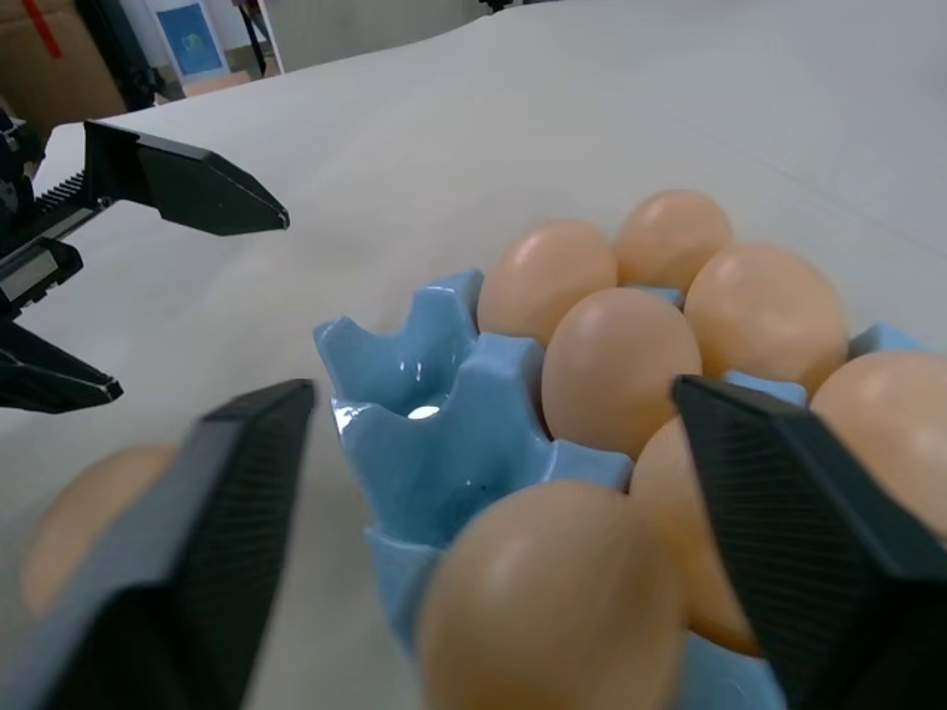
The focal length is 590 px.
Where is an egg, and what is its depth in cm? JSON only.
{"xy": [564, 262], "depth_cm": 17.4}
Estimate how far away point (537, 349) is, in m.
0.160
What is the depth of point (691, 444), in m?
0.093
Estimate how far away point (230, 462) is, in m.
0.067
